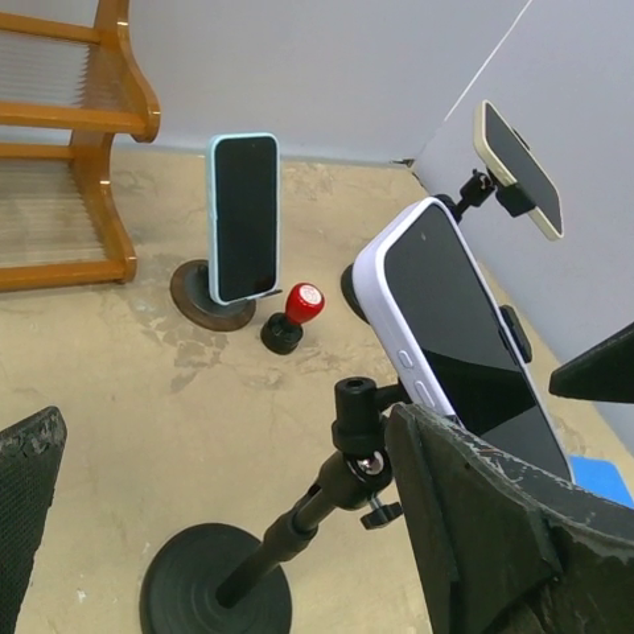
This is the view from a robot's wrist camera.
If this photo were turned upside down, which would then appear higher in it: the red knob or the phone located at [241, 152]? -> The red knob
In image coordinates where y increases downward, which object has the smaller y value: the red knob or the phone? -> The phone
